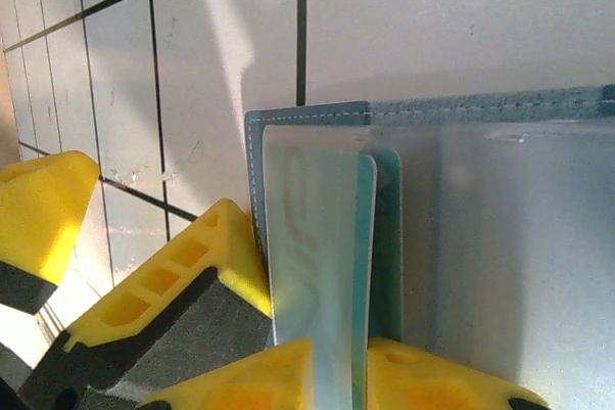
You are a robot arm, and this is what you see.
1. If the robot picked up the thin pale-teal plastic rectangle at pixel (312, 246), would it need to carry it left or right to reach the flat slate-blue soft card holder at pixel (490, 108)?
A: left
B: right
B
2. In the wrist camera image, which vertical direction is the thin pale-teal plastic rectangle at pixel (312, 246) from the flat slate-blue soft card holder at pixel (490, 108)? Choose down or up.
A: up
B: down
B
